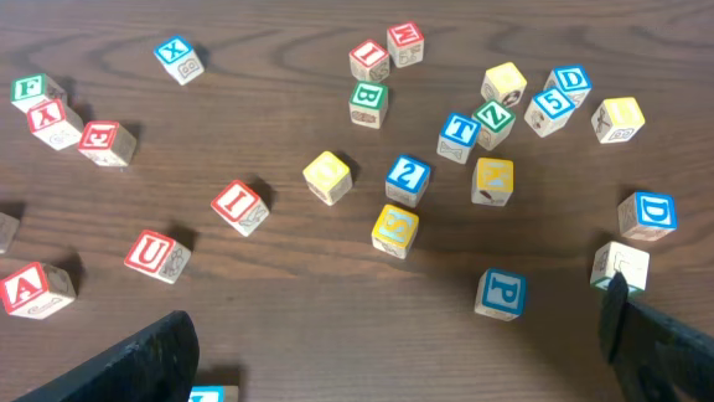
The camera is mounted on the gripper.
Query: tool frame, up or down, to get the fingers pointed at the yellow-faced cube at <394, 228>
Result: down
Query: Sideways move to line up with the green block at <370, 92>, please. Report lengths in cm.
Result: 2.4 centimetres left
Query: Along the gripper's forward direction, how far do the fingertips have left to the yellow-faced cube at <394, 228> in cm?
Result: 20.8 centimetres
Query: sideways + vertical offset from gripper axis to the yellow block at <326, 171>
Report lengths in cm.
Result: 5.8 centimetres left / 5.3 centimetres down
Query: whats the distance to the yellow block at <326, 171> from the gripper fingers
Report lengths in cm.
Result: 26.0 centimetres
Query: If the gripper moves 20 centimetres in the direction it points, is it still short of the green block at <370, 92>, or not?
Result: yes
